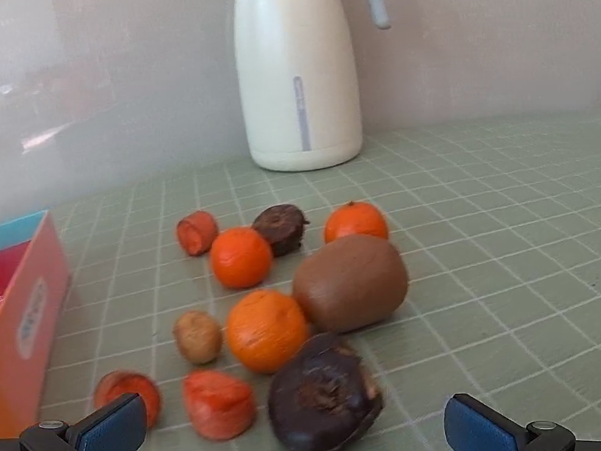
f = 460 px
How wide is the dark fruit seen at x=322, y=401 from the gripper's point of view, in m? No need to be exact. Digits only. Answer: 0.04
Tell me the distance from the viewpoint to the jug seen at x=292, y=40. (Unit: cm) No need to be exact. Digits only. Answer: 39
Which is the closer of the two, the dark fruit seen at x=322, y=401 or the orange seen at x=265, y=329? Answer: dark fruit
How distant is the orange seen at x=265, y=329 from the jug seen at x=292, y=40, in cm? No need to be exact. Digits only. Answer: 32
